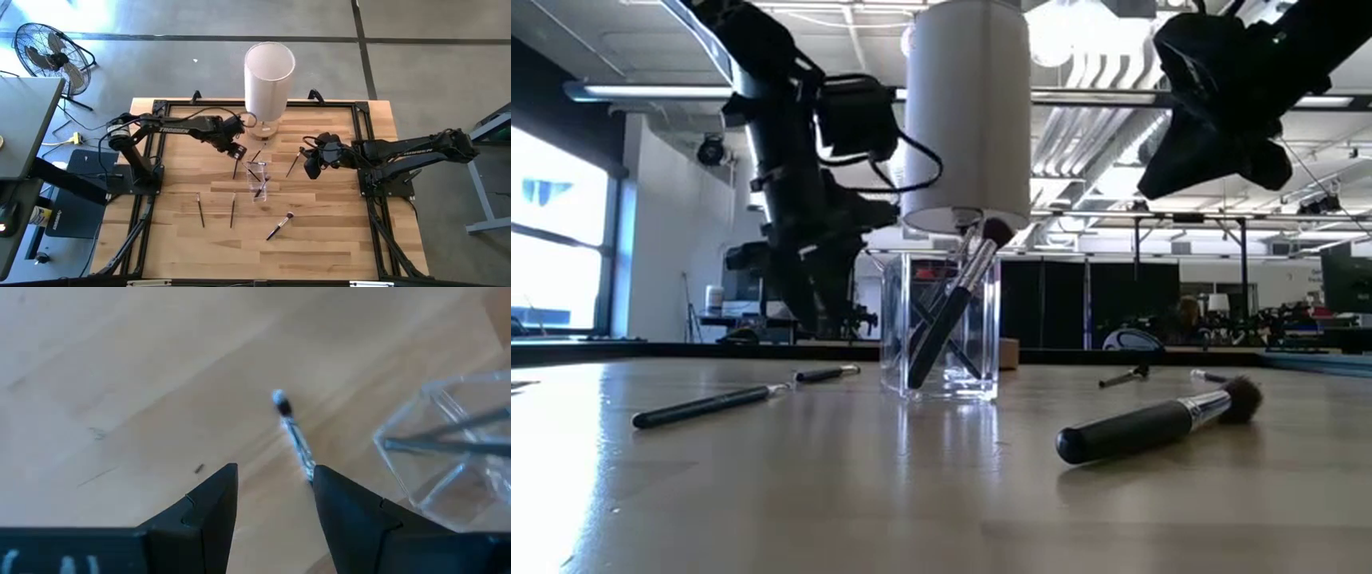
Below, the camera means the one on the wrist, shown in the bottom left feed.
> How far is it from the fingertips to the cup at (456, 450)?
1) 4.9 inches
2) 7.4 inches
1
